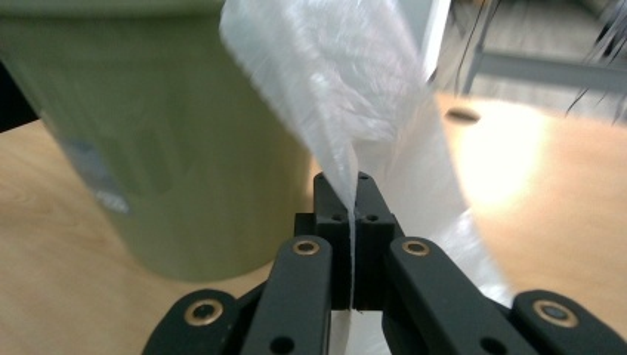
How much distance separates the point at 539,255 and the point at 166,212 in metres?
0.293

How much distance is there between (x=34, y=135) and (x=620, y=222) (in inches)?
26.80

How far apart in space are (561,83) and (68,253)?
2035mm

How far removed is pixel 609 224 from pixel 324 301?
0.371 metres

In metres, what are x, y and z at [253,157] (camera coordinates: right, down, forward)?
(-0.034, -0.012, 0.186)

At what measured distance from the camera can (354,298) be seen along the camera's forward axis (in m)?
0.086

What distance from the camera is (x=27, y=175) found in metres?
0.351

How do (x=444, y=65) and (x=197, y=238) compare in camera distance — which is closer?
(x=197, y=238)

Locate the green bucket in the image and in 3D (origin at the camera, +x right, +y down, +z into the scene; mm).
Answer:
(147,148), at (-83, -15, 162)

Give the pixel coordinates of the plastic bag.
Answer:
[348, 89]

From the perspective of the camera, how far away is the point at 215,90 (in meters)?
0.152

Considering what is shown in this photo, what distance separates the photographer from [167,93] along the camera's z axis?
0.478 feet

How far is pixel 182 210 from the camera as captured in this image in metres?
0.193

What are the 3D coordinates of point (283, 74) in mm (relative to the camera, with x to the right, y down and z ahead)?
(-9, -31, 96)

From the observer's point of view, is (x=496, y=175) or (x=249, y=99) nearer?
(x=249, y=99)

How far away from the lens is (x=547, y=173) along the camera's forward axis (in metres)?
0.365

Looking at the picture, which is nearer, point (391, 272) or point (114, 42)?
point (391, 272)

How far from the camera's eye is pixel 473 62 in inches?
66.93

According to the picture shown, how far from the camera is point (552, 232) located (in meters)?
0.290
